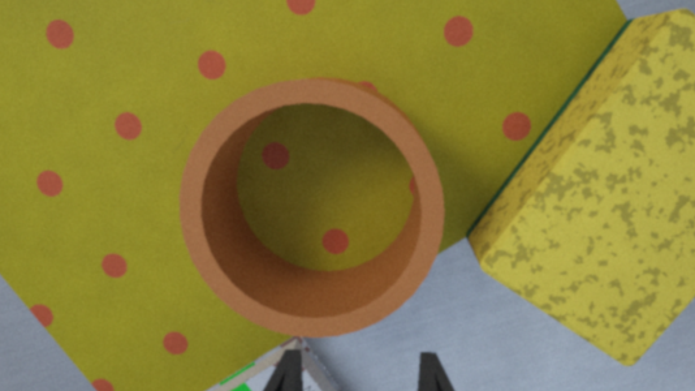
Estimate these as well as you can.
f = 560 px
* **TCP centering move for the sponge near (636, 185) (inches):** right by 3.7, up by 0.9
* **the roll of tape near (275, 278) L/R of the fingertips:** left
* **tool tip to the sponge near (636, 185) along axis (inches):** 2.6
